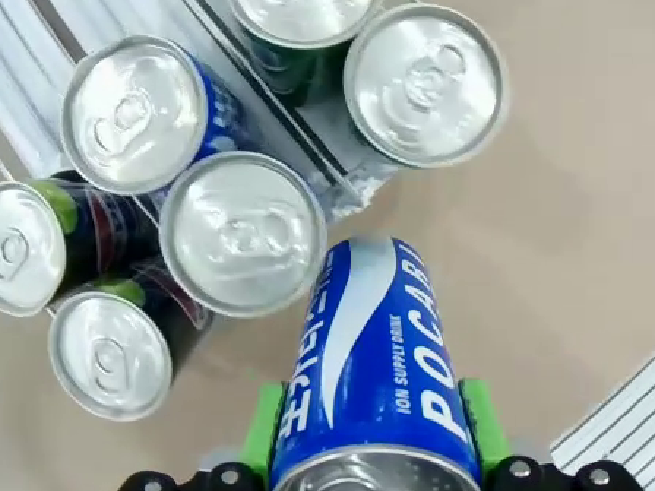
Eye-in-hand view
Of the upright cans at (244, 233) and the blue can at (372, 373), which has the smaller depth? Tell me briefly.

The blue can, I think.

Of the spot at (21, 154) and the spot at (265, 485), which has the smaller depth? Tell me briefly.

The spot at (265, 485), I think.

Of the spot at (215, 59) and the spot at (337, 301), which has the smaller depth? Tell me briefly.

The spot at (337, 301), I think.

